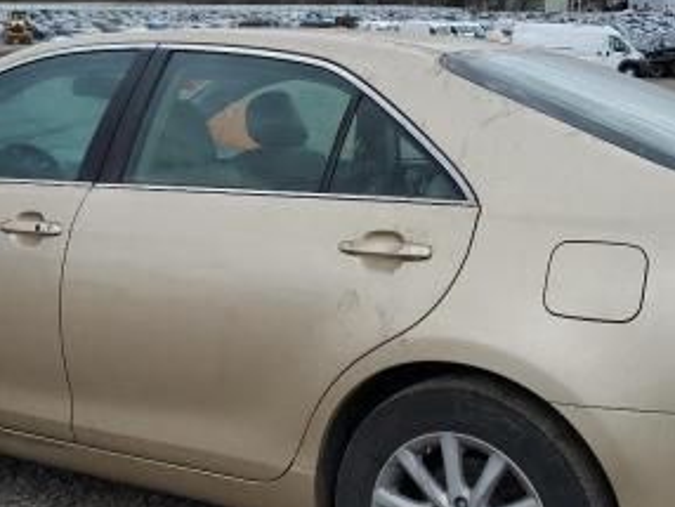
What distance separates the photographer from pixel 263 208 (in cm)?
336

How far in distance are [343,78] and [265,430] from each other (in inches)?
37.5

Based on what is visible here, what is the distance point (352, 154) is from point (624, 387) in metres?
0.97

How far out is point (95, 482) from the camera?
170 inches

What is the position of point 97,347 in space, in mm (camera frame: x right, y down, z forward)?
(-668, 263, 3565)

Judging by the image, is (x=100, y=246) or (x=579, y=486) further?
(x=100, y=246)

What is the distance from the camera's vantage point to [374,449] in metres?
3.12

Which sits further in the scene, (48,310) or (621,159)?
(48,310)

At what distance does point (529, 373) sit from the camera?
9.32ft

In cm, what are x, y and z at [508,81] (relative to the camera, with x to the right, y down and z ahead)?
(45, -45, 338)

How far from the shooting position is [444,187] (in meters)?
3.14

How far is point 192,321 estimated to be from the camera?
3.38m

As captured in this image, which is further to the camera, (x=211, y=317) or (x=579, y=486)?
(x=211, y=317)

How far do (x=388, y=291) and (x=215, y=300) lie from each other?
1.68 feet

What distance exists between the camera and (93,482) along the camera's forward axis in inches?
170

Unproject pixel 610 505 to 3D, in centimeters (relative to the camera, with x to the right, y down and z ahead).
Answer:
(61, 57, 286)

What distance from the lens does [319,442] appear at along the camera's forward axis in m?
3.21

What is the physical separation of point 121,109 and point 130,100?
0.13 feet

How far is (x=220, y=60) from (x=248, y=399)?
1016 millimetres

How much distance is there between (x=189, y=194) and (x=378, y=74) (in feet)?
2.03

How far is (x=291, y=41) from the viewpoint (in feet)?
12.0
